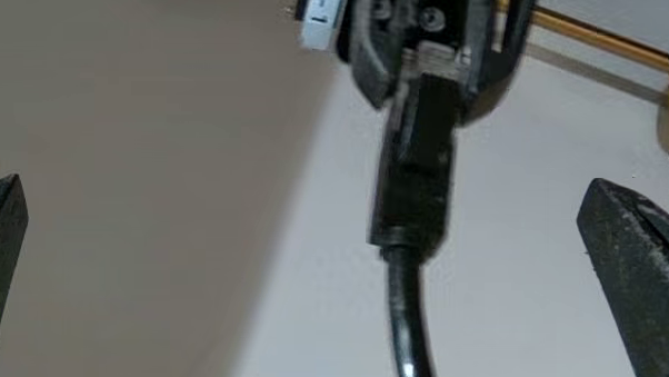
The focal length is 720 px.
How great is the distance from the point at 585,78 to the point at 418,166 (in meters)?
0.545

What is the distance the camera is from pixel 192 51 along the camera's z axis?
510 mm

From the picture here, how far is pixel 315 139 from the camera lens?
1.675 feet

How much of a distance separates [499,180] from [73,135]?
0.305m

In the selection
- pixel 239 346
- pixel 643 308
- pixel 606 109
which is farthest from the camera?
pixel 606 109

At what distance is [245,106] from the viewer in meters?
0.503

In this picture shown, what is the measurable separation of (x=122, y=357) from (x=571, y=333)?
29.6 cm

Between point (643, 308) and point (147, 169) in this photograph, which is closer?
point (643, 308)

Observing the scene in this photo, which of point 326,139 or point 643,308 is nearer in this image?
point 643,308

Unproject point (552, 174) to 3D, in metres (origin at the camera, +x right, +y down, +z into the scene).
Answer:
(0.162, -0.009, 0.566)

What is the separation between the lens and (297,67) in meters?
0.534

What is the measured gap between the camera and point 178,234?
0.442 metres

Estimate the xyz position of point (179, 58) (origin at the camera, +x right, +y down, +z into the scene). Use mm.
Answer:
(-110, -91, 503)

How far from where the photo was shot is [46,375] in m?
0.375

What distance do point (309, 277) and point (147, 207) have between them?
11.2 cm

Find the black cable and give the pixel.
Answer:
(418, 356)

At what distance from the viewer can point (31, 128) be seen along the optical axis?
1.445ft

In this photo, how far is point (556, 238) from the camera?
53.6cm
